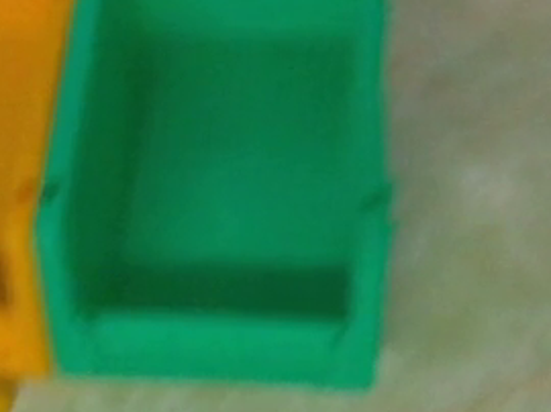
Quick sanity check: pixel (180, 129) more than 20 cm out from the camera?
yes
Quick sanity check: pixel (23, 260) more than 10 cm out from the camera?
yes
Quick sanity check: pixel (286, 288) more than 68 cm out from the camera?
no
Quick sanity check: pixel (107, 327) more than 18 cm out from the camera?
yes
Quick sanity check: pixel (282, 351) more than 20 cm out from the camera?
yes
